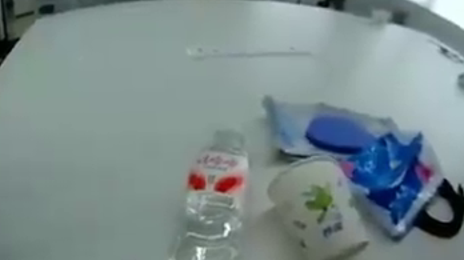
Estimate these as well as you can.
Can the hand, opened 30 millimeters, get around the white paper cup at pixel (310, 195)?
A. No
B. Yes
A.
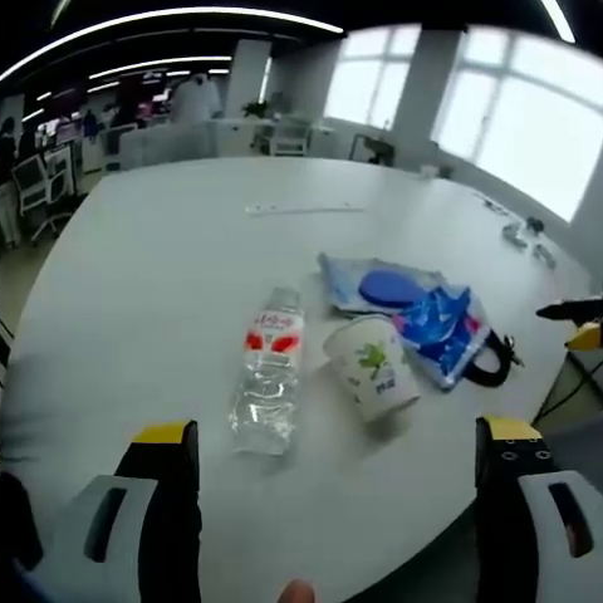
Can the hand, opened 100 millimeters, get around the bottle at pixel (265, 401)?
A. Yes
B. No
A.
